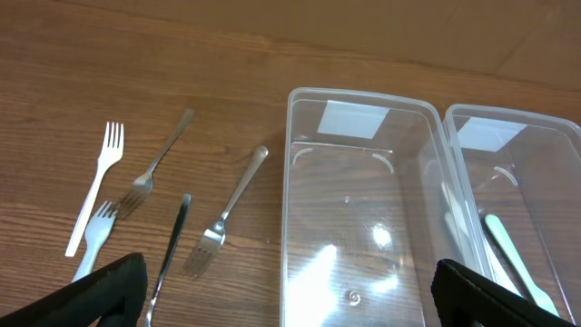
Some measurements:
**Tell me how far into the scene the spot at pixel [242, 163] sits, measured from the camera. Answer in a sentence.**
The distance between the lens and the spot at pixel [242, 163] is 40.3 cm.

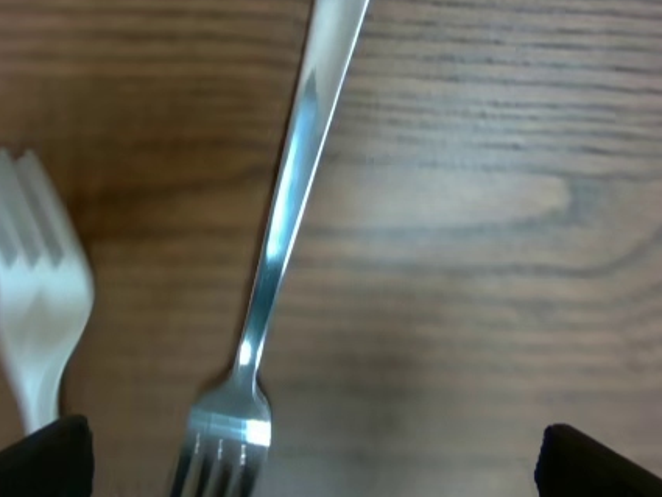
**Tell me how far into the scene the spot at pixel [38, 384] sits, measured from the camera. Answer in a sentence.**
The distance between the lens and the spot at pixel [38, 384] is 14.3 cm.

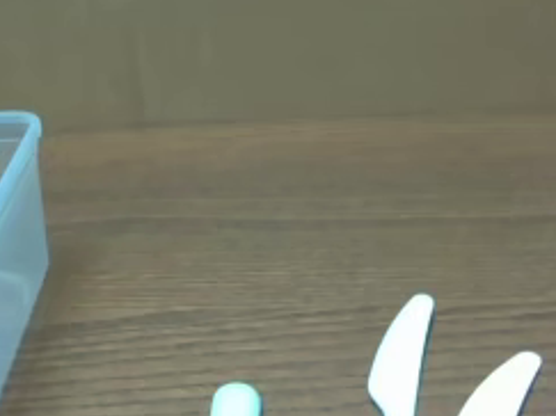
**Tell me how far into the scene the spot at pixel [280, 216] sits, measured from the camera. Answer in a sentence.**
The distance between the lens and the spot at pixel [280, 216] is 49.5 cm.

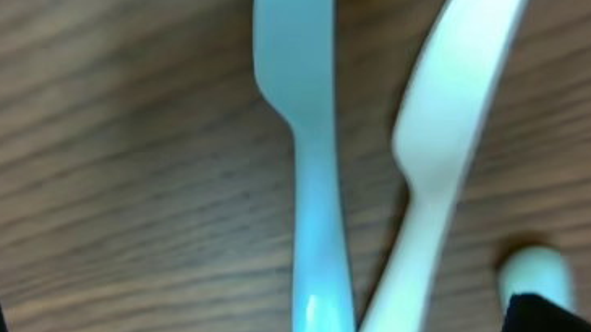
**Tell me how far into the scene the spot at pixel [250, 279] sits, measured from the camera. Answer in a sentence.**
The distance between the lens and the spot at pixel [250, 279] is 18.8 cm.

